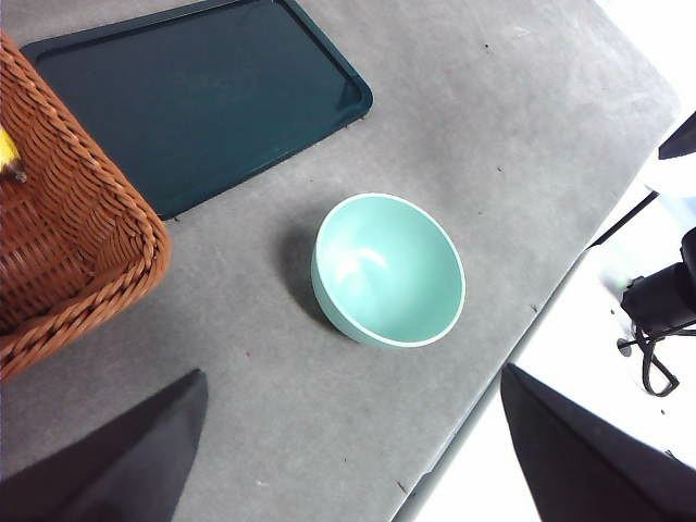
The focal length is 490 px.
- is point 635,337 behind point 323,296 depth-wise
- yes
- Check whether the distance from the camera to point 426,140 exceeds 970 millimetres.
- no
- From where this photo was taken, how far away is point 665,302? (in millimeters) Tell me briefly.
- About 487 millimetres.
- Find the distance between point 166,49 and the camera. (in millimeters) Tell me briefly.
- Looks like 414 millimetres.
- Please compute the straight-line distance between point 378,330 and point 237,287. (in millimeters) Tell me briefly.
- I get 112 millimetres.
